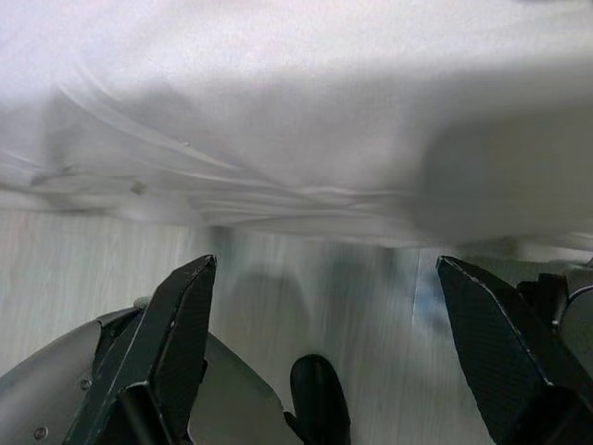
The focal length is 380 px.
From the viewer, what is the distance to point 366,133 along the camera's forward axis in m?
0.141

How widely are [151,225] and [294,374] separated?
0.351 metres

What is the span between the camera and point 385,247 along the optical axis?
21.56 inches

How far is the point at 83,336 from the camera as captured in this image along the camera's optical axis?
0.242 meters

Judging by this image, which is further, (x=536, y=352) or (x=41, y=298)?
(x=41, y=298)

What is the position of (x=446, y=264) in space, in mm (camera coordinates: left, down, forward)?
(-43, 13, 105)

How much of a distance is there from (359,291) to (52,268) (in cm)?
61.9

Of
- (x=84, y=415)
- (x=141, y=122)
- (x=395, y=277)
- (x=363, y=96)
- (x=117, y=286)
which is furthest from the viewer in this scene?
(x=117, y=286)

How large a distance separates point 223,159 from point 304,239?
0.394 metres

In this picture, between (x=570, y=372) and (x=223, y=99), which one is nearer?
(x=570, y=372)

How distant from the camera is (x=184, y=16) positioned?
5.38 inches

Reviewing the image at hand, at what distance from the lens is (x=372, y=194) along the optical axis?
191mm

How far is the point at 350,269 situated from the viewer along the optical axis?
0.559 meters

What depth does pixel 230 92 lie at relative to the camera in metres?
0.135

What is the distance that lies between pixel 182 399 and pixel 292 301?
50.9 cm

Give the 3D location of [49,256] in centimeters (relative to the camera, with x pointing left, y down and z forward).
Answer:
(50.2, 8.1, 76.0)

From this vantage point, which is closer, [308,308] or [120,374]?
[120,374]

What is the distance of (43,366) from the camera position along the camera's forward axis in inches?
8.63

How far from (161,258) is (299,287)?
250mm

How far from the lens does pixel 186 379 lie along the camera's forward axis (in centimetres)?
8.0

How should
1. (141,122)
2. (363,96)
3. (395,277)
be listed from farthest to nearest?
(395,277) → (141,122) → (363,96)

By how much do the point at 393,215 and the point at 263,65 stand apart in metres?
0.204

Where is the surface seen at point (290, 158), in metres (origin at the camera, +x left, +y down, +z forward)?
(0.002, -0.028, 0.175)
